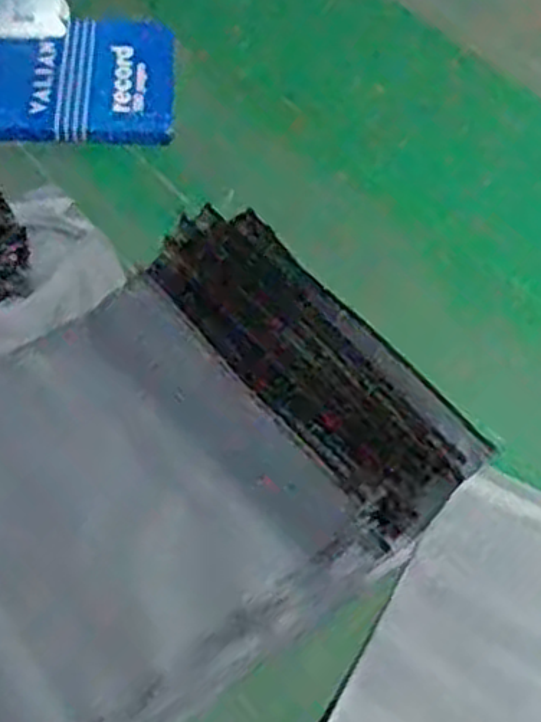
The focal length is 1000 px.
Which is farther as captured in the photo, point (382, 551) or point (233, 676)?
point (382, 551)

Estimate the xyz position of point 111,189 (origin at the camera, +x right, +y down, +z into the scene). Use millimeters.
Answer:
(-162, -175, 997)

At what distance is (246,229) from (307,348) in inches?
4.66

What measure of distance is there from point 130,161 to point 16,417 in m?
0.356

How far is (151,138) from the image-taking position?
101.2 cm

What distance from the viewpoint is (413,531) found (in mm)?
707

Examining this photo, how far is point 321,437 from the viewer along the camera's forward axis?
740 millimetres

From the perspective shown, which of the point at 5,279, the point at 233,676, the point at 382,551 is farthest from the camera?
the point at 5,279

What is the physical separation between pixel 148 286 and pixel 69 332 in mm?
74

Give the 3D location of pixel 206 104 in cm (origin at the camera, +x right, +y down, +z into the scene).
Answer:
(-6.8, -27.2, 104.0)

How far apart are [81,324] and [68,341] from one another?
19mm

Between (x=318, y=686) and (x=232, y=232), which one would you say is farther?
(x=232, y=232)

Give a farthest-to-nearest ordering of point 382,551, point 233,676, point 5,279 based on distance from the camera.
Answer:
point 5,279, point 382,551, point 233,676

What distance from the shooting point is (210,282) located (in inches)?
31.62

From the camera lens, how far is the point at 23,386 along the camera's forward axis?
2.518 ft

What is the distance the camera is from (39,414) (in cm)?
75.5

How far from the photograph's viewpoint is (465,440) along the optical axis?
741 mm

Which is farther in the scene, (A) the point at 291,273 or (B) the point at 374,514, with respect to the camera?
(A) the point at 291,273

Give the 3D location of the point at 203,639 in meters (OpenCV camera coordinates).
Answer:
(-0.043, 0.175, 0.636)

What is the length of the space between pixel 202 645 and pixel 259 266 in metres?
0.310

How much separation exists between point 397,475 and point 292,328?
0.145 metres

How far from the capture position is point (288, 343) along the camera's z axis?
77.9 cm

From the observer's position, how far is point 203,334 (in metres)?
0.783
